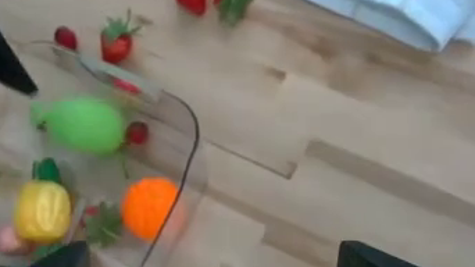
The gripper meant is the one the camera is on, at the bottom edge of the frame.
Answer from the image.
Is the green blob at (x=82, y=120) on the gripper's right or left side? Left.
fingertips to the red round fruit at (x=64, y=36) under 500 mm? Yep.
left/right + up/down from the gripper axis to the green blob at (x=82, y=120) Left 9.2 cm and down 2.4 cm.
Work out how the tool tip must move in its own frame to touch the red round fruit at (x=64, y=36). Left 12.9 cm, up 3.5 cm and forward 37.2 cm.
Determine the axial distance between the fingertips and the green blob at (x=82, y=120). 26.0 cm.
